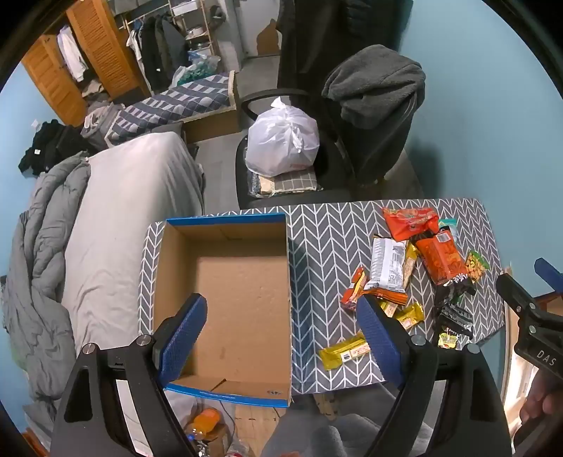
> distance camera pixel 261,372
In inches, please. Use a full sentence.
Seen from the camera, pixel 261,372 lies at a depth of 13.7 in.
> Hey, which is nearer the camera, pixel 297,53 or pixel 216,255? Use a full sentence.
Between pixel 297,53 and pixel 216,255, the lens is nearest to pixel 216,255.
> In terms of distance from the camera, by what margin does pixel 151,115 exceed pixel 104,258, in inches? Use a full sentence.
The camera's distance to pixel 151,115 is greater than its distance to pixel 104,258 by 19.0 in.
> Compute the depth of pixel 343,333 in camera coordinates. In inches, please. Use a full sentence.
The distance between the lens and pixel 343,333 is 14.4 in.
